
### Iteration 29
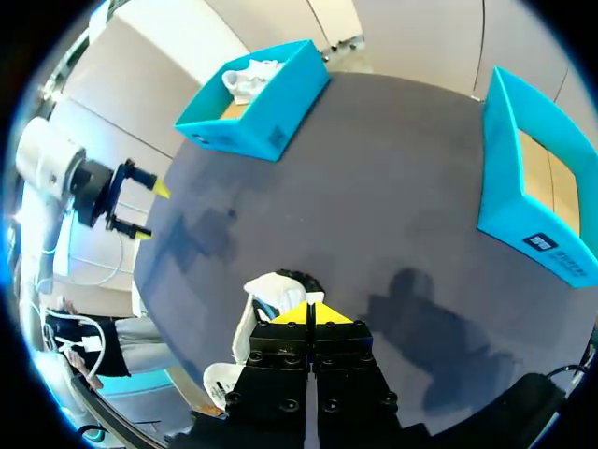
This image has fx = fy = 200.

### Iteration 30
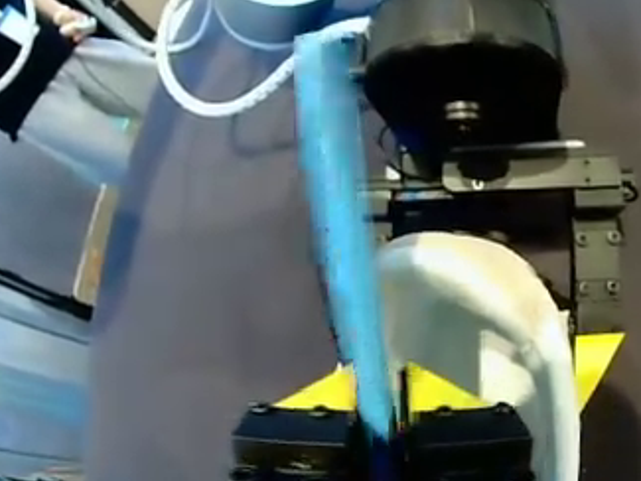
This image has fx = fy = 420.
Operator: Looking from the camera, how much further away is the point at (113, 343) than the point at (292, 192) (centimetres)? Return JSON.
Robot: {"answer_cm": 5.8}
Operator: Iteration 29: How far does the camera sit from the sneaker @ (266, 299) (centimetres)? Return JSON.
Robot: {"answer_cm": 21.9}
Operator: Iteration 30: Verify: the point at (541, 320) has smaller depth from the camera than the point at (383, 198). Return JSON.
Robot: {"answer": true}
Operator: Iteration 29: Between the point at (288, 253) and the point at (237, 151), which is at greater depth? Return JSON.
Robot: {"answer": "point at (237, 151)"}
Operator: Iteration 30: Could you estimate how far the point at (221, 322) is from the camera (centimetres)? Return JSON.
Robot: {"answer_cm": 29.4}
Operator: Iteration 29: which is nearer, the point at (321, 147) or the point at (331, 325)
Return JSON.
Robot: {"answer": "point at (331, 325)"}
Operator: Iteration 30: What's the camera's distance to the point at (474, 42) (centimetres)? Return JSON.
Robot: {"answer_cm": 10.0}
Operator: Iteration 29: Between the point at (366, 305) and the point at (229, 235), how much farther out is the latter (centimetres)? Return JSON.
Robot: {"answer_cm": 13.0}
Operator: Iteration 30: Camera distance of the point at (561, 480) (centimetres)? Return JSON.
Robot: {"answer_cm": 9.5}
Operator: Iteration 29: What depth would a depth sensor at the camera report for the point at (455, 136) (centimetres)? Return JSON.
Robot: {"answer_cm": 27.7}
